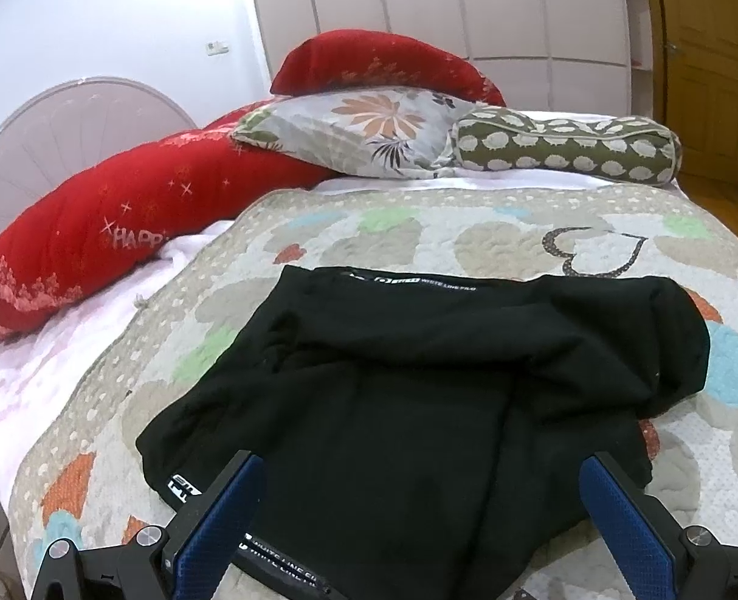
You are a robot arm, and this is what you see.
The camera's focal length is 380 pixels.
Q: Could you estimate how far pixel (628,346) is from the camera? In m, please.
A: ~0.19 m.
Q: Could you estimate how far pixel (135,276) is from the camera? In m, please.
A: ~0.66 m.
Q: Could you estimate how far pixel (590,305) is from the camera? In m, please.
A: ~0.22 m.
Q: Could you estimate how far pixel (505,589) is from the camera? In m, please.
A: ~0.13 m.
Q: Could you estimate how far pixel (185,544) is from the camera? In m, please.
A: ~0.06 m.
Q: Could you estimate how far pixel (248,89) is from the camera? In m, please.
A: ~2.00 m.
